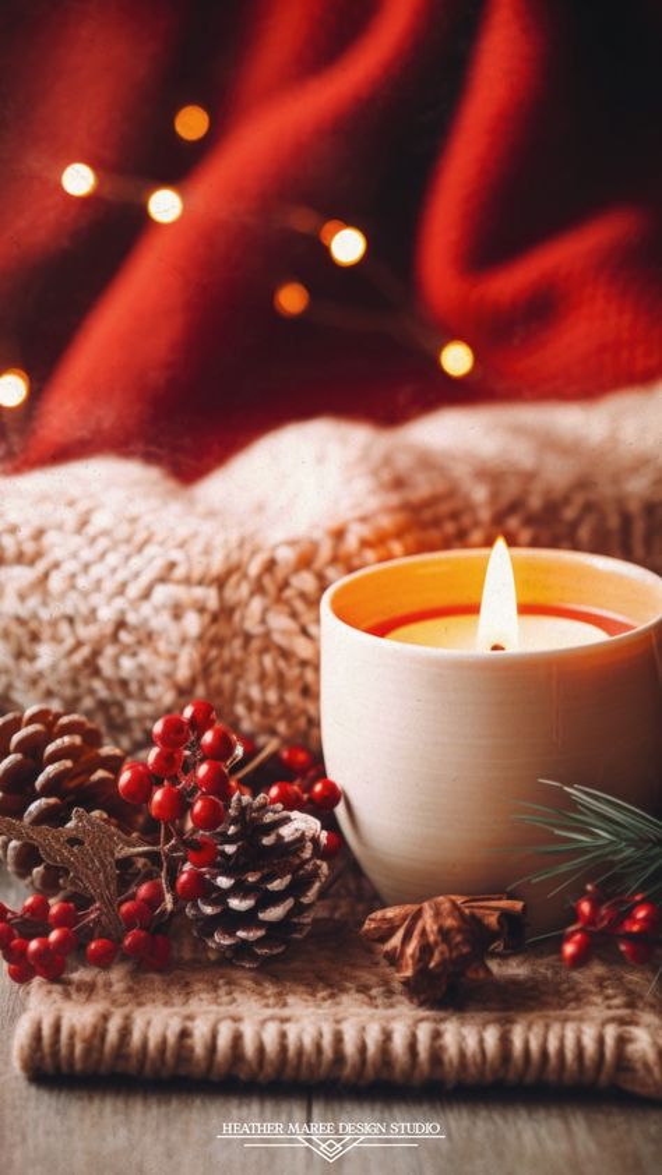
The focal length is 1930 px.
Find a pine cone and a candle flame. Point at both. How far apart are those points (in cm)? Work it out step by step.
Pine cone: at (260, 882), depth ≈ 50.0 cm
Candle flame: at (499, 603), depth ≈ 53.5 cm
Gap across the image ≈ 9.7 cm
Depth gap = 53.5 − 50.0 = 3.5 cm
Total distance = √(gap across the image² + depth gap²) = √(9.7² + 3.5²) = 10.3 cm
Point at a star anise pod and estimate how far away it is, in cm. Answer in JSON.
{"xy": [444, 939], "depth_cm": 48.1}
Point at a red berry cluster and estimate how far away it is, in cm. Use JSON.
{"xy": [185, 769], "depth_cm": 52.8}
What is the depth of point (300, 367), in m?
0.64
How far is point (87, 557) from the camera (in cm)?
58.3
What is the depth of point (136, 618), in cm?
58.0
